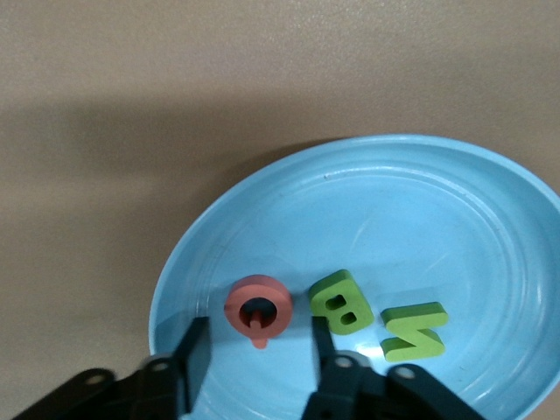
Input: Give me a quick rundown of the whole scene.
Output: A round blue plate sits on a plain beige-brown surface with three toy letters on it, one reddish and two green. Two black gripper fingers reach in from the bottom edge, over the plate. A broad soft shadow falls across the surface to the left.
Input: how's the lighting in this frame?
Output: Dim and uneven, with soft shadows.
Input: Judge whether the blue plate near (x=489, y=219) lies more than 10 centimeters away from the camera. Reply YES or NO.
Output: YES
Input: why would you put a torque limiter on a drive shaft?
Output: It slips or disengages under overload so the motor, gears and shaft don't get damaged.
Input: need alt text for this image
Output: Black gripper fingers reaching over a blue plate that holds one red and two green toy letters.
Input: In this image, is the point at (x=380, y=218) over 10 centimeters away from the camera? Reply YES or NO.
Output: YES
